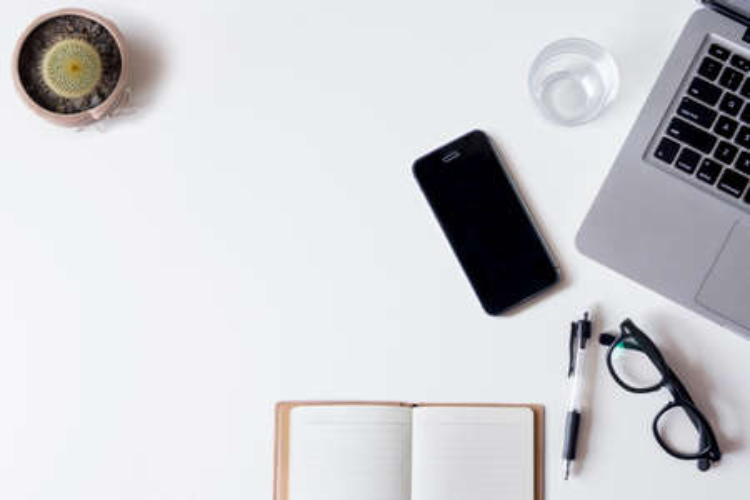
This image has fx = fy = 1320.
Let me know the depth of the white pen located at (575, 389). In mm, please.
Somewhere near 1083 millimeters.
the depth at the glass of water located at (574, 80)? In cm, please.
Estimated at 112.7 centimeters.
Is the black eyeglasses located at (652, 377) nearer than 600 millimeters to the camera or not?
No.
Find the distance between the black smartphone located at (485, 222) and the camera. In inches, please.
The camera is 43.6 inches from the black smartphone located at (485, 222).
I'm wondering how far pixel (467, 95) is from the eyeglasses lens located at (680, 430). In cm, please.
Around 33.0 centimeters.
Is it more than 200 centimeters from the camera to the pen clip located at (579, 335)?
No.
